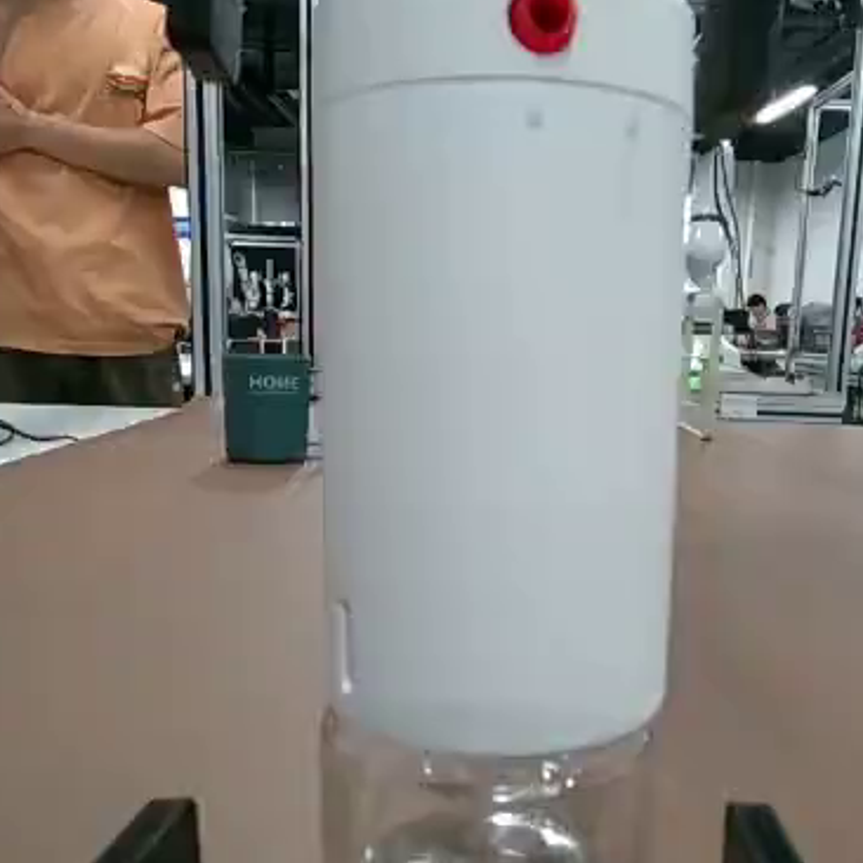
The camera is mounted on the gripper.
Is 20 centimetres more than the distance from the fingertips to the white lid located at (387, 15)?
Yes.

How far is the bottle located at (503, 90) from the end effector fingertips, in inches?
4.5 inches, roughly.

